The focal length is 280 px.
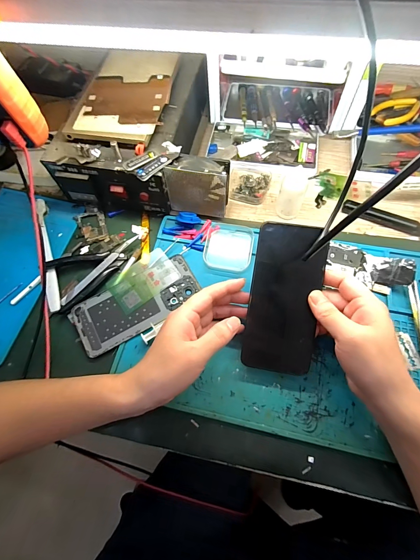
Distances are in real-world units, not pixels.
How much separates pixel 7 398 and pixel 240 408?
0.231 meters

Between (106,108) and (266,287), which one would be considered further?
(106,108)

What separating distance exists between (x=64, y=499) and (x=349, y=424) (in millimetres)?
1155

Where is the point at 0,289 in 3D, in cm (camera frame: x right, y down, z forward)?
(-28.7, 1.3, 38.3)

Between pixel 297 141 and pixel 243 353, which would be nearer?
pixel 243 353

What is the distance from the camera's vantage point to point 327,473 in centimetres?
28.1

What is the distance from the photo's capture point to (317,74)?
16.17 inches

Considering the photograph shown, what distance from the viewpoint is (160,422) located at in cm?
31.0

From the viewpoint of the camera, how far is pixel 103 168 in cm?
35.2

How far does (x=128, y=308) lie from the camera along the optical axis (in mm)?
355

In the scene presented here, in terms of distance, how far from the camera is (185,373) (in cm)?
25.6

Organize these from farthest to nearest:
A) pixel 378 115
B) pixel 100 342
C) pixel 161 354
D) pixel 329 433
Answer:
pixel 378 115 > pixel 100 342 > pixel 329 433 > pixel 161 354

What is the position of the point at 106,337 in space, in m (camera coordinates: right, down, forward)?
(-0.129, 0.071, 0.346)

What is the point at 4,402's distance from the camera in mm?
266

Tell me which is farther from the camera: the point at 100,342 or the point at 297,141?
the point at 297,141

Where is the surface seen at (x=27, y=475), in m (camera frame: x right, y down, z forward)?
(-0.643, 0.686, 0.989)

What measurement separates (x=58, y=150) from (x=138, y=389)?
1.058ft

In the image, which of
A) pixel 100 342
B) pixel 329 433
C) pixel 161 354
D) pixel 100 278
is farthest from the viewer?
pixel 100 278

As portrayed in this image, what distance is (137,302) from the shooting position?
35.8cm

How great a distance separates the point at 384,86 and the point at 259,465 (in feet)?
1.959

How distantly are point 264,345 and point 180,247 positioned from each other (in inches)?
6.97

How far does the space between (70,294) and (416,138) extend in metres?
0.557

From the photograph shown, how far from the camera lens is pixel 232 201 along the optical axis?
1.415ft
